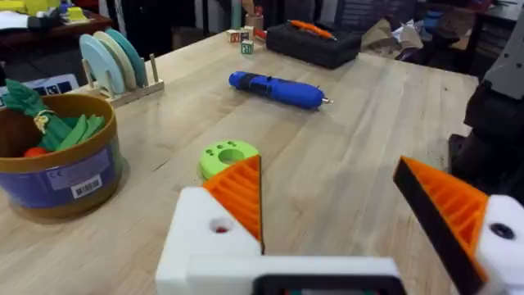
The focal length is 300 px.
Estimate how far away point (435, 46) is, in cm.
157.2
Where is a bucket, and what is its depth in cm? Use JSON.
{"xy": [57, 159], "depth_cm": 29.2}
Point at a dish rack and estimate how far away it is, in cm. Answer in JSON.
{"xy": [115, 61], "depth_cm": 52.0}
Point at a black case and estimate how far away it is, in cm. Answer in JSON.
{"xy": [311, 41], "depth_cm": 78.3}
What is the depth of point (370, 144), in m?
0.511
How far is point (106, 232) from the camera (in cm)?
33.7
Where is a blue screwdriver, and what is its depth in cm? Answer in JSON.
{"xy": [274, 88], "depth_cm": 59.8}
